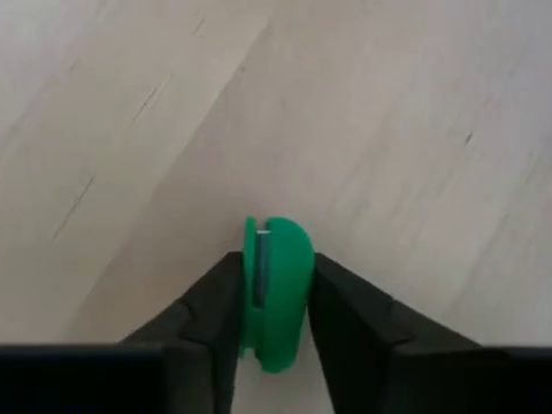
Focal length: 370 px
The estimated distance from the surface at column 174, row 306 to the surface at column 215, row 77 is sixty-eight millimetres.
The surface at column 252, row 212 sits one hundred seven millimetres from the camera.
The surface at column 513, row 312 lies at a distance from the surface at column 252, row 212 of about eighty millimetres.
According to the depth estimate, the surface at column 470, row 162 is one hundred fifteen millimetres from the camera.
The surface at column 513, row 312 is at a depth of one hundred thirteen millimetres.
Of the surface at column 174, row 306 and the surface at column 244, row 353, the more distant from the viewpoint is the surface at column 244, row 353.
